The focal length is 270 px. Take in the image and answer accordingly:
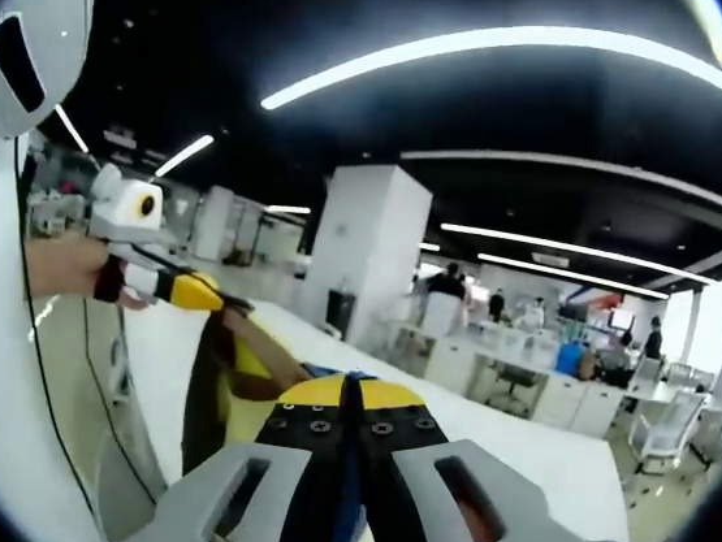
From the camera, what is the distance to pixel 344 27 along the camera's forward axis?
155.9 cm

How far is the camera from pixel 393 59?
140.2 centimetres

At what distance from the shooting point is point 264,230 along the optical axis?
6.914 m

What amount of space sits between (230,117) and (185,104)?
0.829 metres

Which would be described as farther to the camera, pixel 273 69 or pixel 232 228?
pixel 232 228

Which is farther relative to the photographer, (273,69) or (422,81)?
(273,69)

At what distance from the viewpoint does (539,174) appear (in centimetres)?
264.6

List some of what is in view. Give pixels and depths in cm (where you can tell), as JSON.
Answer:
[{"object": "garment", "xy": [250, 361]}, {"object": "table", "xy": [513, 456], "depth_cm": 65.3}]

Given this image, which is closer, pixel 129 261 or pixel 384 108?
pixel 129 261

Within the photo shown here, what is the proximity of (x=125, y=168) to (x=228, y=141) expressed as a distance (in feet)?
11.448

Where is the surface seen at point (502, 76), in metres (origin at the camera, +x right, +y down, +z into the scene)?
(1.175, -1.555, 1.601)

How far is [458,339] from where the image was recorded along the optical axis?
2598mm

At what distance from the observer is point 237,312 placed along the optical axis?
0.219 meters

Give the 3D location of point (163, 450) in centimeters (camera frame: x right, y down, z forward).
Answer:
(-40.2, 38.3, 36.9)

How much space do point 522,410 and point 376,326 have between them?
2.175 meters

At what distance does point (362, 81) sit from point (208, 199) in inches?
213.28

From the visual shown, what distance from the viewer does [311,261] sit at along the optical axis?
3.805 meters

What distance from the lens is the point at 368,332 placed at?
3.380 m
